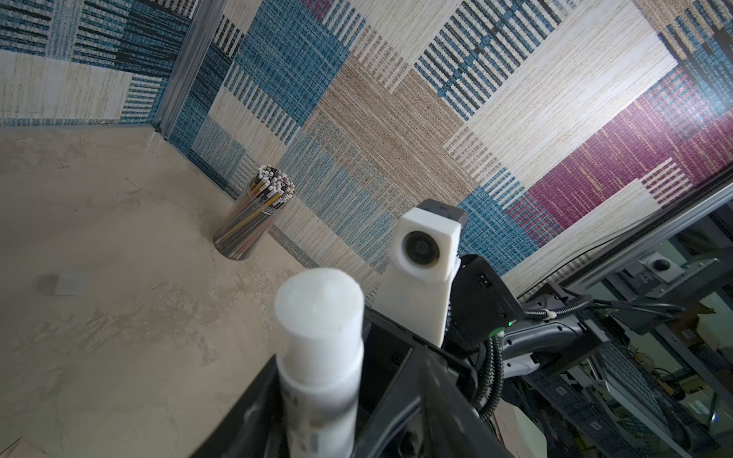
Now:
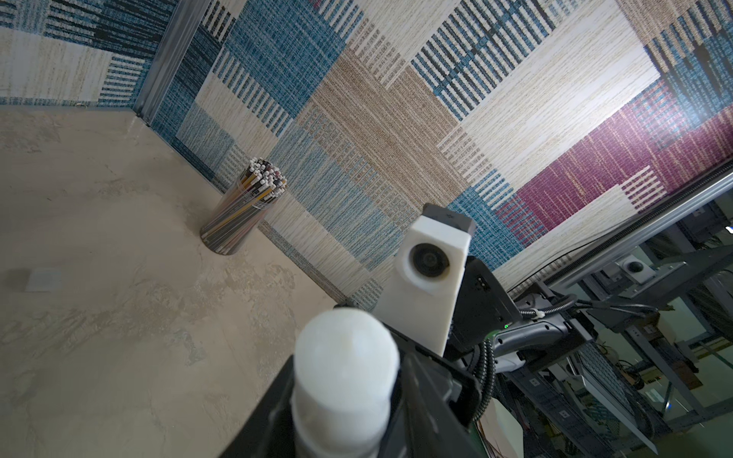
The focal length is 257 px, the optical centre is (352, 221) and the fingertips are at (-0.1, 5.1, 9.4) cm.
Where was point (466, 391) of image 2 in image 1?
[462, 380]
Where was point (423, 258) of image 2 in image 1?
[416, 246]
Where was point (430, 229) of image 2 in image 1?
[421, 218]
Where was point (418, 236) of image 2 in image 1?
[410, 224]
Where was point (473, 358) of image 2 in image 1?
[479, 357]
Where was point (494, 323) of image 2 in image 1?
[498, 320]
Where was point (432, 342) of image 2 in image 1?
[429, 333]
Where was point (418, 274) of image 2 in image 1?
[411, 262]
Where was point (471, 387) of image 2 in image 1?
[468, 376]
